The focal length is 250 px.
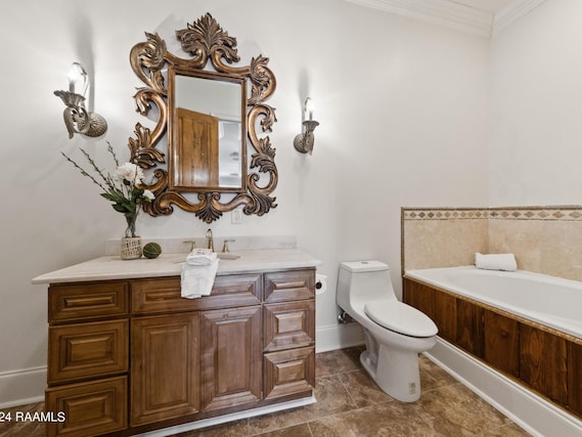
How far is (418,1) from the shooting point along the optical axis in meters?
2.11

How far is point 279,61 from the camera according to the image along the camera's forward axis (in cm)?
192

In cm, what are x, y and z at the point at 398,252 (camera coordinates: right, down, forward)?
(98, 31, 221)

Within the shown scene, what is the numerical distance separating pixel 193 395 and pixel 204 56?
2.07 meters

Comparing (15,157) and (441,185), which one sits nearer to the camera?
(15,157)

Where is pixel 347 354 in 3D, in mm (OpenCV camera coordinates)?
(465, 1110, 2010)

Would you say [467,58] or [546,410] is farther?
[467,58]

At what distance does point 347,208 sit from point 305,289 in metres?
0.90

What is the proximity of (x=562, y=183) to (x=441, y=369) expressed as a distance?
174 centimetres

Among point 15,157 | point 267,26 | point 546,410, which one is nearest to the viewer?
point 546,410

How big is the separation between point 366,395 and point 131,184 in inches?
77.1

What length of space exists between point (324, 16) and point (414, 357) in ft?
8.43

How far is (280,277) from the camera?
4.62ft

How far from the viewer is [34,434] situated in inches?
52.9

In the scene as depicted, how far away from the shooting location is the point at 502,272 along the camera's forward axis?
2.12 meters

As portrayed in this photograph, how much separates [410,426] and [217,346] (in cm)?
113

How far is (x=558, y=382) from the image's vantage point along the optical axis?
118 cm

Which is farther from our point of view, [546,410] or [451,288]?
[451,288]

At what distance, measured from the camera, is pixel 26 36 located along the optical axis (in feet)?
5.14

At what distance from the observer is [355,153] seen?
2.08 m

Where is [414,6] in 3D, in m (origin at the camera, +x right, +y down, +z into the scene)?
(1.09, -1.85, 2.13)

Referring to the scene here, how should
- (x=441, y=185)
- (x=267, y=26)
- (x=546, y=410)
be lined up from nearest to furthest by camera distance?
(x=546, y=410)
(x=267, y=26)
(x=441, y=185)

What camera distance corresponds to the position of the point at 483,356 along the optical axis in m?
1.58
